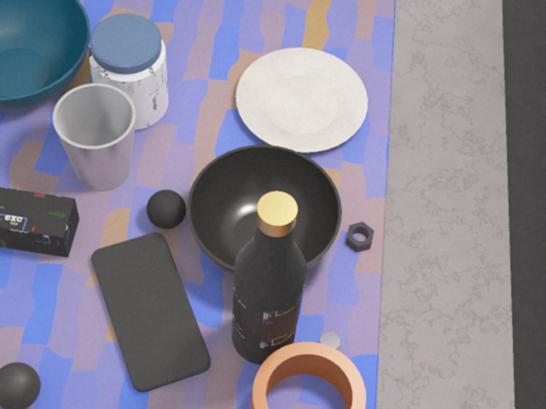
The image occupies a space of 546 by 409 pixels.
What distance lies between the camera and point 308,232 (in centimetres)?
97.0

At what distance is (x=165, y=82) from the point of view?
1009 mm

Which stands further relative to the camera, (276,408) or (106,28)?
(106,28)

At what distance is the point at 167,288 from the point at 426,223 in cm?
88.1

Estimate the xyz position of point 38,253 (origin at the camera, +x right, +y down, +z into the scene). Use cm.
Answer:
(-23.1, 4.8, 95.3)

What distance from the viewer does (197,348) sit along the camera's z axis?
90.0 centimetres

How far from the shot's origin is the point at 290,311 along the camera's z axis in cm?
82.0

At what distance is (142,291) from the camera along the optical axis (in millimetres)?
928

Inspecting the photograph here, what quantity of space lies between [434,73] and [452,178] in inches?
9.78

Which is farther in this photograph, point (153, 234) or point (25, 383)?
point (153, 234)

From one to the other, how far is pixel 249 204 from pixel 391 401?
674 millimetres

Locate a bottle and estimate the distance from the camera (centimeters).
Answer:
(268, 282), 77.5 centimeters

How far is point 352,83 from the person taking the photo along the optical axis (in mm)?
1071

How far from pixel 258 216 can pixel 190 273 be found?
246mm

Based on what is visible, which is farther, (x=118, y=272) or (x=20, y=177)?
(x=20, y=177)

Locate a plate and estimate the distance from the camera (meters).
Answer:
[301, 100], 1.067 meters

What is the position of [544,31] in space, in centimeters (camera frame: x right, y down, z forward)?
(46.1, -29.3, 164.0)

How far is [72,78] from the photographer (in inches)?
39.71

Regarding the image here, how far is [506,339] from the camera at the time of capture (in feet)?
5.298
